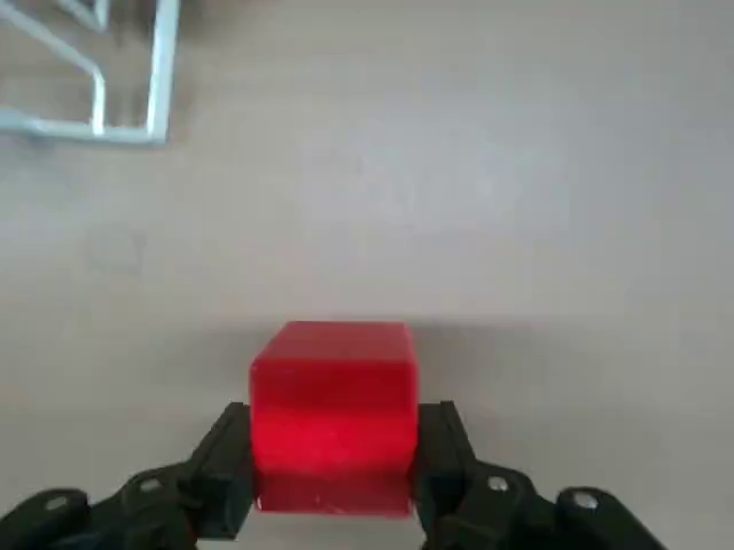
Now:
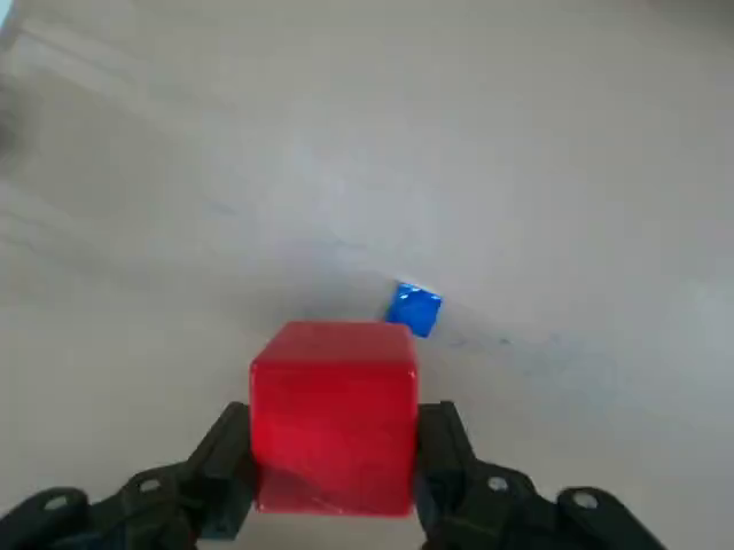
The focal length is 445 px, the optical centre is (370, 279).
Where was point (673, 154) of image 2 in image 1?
out of view
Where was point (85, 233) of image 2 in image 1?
[417, 38]
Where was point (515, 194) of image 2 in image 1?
out of view
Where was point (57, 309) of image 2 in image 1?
[414, 170]
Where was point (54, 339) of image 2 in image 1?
[423, 217]
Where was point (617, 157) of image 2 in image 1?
out of view
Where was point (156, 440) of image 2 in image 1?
[630, 319]
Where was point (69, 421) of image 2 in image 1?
[485, 334]
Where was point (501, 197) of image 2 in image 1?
out of view
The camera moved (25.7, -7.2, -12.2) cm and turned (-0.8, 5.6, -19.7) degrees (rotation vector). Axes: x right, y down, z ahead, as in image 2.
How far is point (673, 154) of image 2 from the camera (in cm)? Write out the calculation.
In image 1: out of view, so can't triangulate
Estimated depth: about 33.9 cm
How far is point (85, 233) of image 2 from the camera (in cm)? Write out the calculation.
In image 1: (417, 38)
Lens distortion: small
Without the rotation = (417, 38) rotated by (0.8, -5.6, 19.7) degrees = (453, 56)
Shift in x = 453 - 85 = 368 px
Pixels from centre = 453 - 370 = 83 px
Depth = (focal length * move right - pixels from centre * move ahead) / shift = (445 * 25.7 - 83 * (-12.2)) / 368 = (11436.5 - (-1012.6)) / 368 = 12449.1 / 368 = 33.8 cm
